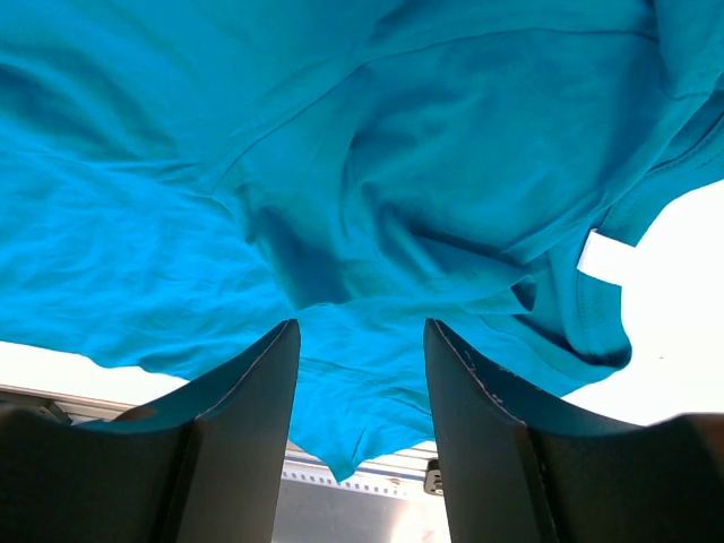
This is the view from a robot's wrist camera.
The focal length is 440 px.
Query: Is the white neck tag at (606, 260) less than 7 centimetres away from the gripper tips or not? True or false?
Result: false
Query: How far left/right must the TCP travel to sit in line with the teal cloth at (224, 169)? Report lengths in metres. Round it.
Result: left by 0.07 metres
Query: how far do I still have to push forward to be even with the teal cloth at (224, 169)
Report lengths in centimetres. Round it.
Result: approximately 9 centimetres
